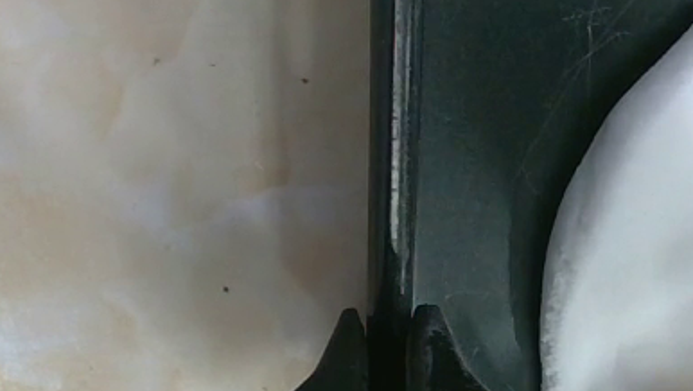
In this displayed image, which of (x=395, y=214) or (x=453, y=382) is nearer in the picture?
(x=453, y=382)

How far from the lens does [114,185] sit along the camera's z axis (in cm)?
13.1

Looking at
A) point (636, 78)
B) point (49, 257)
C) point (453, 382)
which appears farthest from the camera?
point (636, 78)

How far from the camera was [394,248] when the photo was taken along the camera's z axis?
138mm

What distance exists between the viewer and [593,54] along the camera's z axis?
15.0cm

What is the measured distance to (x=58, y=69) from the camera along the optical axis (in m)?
0.12

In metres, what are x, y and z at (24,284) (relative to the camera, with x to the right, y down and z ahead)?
(-0.054, 0.015, 0.132)

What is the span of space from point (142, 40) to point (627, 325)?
116 mm

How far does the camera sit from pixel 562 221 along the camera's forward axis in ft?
0.52

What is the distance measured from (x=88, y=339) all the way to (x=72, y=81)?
0.152ft

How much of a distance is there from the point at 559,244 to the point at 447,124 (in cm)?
3.6

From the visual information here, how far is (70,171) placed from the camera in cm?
12.8

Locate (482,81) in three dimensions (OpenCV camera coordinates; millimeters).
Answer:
(25, -21, 144)

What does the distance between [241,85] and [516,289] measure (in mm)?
74

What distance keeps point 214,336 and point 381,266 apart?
35mm

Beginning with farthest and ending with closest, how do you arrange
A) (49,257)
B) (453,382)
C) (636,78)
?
(636,78)
(49,257)
(453,382)

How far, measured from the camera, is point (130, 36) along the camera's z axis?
0.12 meters

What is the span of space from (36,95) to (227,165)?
3.2cm

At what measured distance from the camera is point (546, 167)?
155 millimetres

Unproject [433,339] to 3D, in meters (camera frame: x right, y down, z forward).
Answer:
(0.015, 0.024, 0.130)

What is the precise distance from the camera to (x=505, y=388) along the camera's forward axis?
0.568ft

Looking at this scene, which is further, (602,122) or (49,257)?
(602,122)
